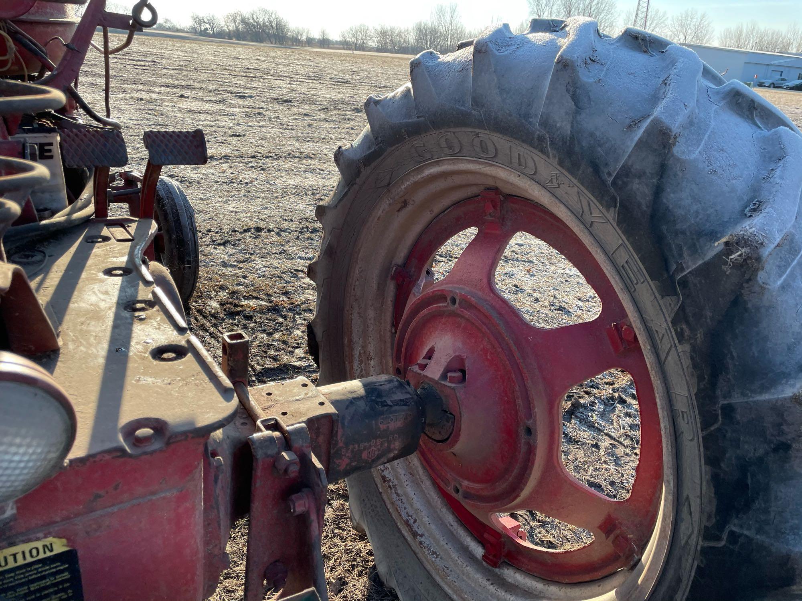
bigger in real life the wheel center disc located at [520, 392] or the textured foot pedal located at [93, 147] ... The wheel center disc
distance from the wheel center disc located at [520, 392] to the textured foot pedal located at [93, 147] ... 0.92 m
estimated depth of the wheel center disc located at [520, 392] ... 1.70 m
